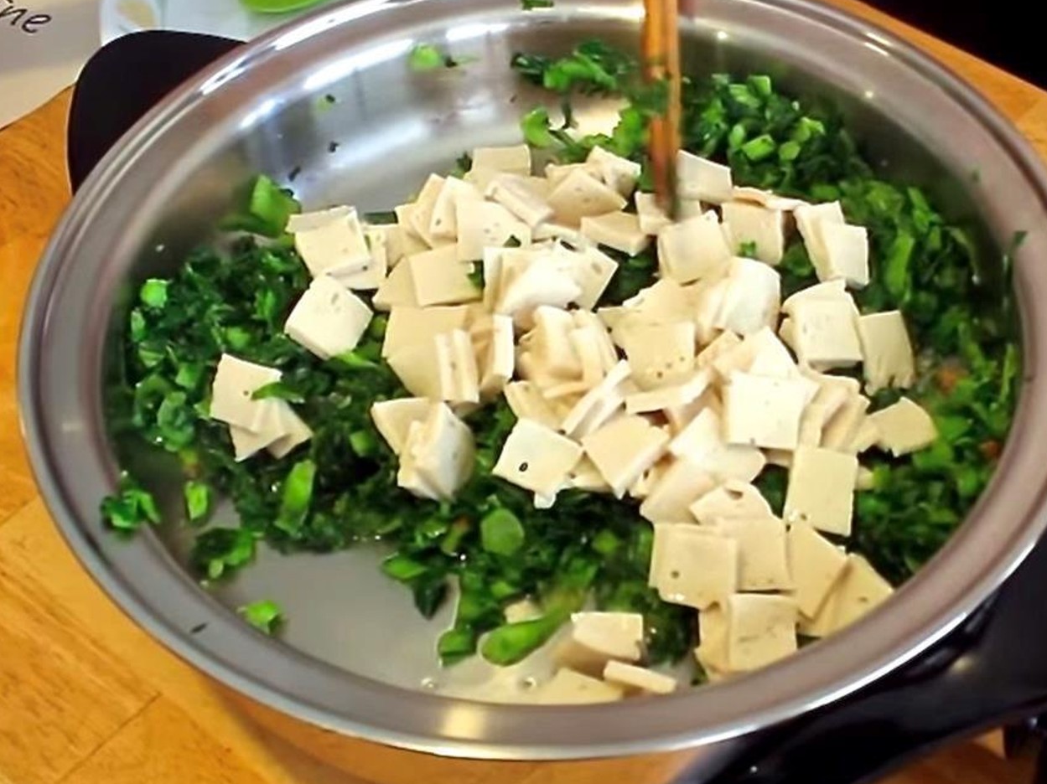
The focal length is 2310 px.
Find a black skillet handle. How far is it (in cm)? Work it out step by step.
Pixel: (130, 89)
Edge pixels: (66, 145), (199, 33)
Size in the image = √((199 − 66)² + (145 − 33)²) = 174 px
Physical size ≈ 6.3 cm
Distance from the camera = focal length × physical size ÷ size in the image = 2310 × 6.3 ÷ 174 = 83.6 cm
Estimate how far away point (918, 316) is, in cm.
79.9
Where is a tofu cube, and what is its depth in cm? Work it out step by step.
Pixel: (437, 455)
Edge pixels: (426, 497), (448, 407)
Size in the image = √((448 − 426)² + (497 − 407)²) = 93 px
Physical size ≈ 3.0 cm
Distance from the camera = focal length × physical size ÷ size in the image = 2310 × 3.0 ÷ 93 = 74.5 cm
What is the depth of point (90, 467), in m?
0.724
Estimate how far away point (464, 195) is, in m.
0.821
